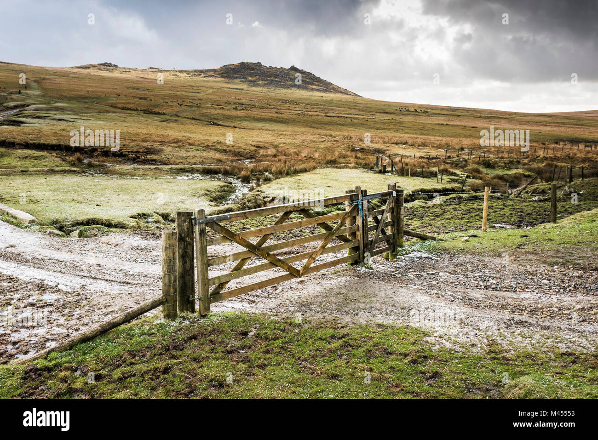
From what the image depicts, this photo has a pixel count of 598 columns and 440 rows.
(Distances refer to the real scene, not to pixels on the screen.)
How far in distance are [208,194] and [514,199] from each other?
18.7m

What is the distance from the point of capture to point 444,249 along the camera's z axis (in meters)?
13.2

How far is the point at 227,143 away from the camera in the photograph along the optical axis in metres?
44.8

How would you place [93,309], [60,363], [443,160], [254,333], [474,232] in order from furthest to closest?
[443,160]
[474,232]
[93,309]
[254,333]
[60,363]

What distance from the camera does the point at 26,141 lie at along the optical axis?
3431 centimetres

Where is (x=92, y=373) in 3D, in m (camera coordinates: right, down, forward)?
(-3.10, 2.30, 5.62)

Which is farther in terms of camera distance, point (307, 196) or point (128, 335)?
point (307, 196)

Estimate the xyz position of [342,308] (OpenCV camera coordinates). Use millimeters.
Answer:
(979, 1999, 8430)

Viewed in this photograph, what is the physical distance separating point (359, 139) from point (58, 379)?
194ft

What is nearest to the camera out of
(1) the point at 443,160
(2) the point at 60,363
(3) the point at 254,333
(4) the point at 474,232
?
(2) the point at 60,363

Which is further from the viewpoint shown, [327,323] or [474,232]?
[474,232]

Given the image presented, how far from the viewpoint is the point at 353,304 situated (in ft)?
28.4

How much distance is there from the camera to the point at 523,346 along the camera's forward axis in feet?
21.6

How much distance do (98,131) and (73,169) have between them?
18.9m

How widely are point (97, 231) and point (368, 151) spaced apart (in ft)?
120

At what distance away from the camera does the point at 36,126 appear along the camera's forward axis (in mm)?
42906

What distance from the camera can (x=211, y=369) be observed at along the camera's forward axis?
230 inches

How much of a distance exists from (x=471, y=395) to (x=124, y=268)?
33.1 feet

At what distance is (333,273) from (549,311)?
5304 mm

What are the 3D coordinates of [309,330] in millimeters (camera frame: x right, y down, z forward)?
(200, 2140, 7227)

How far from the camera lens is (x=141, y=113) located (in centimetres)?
6581

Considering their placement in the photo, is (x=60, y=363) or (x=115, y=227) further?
(x=115, y=227)

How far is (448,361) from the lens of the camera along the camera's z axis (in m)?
6.09
